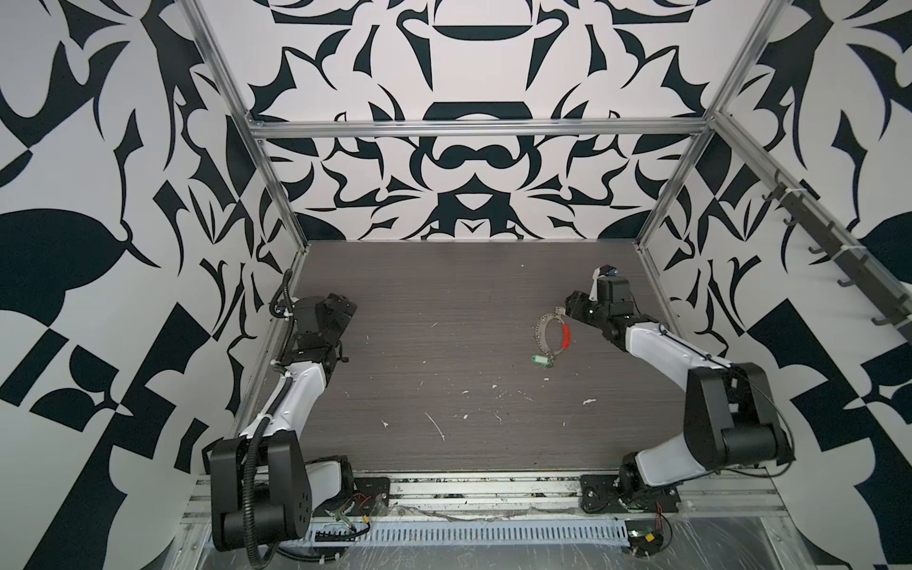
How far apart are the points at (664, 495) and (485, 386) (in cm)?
41.8
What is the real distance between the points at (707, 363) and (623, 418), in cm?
41.1
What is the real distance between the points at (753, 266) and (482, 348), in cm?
66.1
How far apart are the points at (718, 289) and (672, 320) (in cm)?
19.6
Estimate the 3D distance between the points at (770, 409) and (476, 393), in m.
0.578
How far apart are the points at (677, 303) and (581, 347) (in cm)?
38.0
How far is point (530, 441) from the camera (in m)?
0.828
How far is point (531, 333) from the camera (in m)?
1.005
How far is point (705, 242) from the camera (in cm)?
97.6
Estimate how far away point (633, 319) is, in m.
0.682
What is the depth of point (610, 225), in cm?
122.9
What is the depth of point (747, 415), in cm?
49.0
